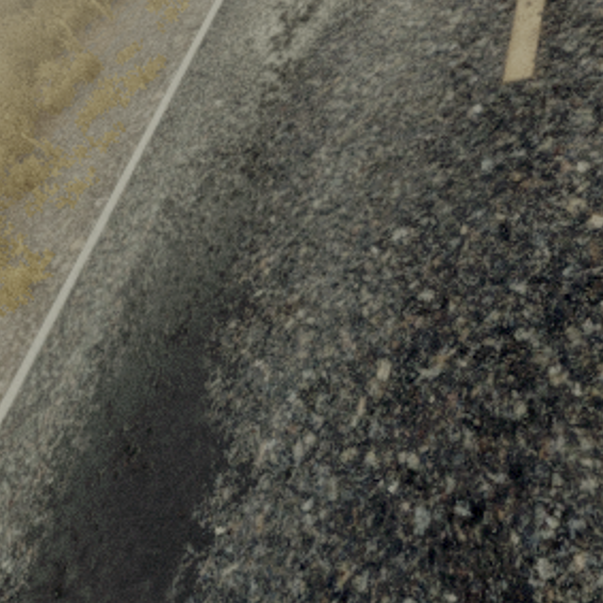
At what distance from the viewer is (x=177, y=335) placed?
14.7 ft

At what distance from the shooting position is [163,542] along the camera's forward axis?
11.8 feet

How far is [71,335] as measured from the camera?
5202mm

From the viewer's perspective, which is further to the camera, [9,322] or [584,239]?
[9,322]

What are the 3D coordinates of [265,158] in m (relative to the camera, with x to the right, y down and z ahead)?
(-0.29, -1.10, 5.10)

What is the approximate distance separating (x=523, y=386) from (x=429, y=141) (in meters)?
1.81

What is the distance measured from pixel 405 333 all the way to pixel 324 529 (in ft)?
3.41

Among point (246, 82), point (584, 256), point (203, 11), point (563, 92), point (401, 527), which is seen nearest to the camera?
point (401, 527)

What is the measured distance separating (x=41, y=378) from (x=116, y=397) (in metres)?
0.98

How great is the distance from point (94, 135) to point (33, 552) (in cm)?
488

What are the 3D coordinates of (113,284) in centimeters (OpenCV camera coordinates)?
(-149, -15, 527)

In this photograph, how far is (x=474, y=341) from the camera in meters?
3.33

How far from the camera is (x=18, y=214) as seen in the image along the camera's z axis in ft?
24.1

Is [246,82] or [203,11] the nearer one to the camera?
[246,82]

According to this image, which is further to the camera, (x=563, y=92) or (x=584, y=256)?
(x=563, y=92)

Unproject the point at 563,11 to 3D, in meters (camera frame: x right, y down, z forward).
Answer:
(1.63, -1.83, 4.30)

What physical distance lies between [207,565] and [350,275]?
67.7 inches

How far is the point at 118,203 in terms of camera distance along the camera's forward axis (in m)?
6.02

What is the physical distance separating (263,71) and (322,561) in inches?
168

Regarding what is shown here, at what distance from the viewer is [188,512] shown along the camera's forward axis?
3.62 meters

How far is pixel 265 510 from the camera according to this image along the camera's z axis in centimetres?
340

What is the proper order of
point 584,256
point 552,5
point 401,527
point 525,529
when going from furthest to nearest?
point 552,5, point 584,256, point 401,527, point 525,529

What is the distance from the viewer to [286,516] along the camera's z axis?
131 inches
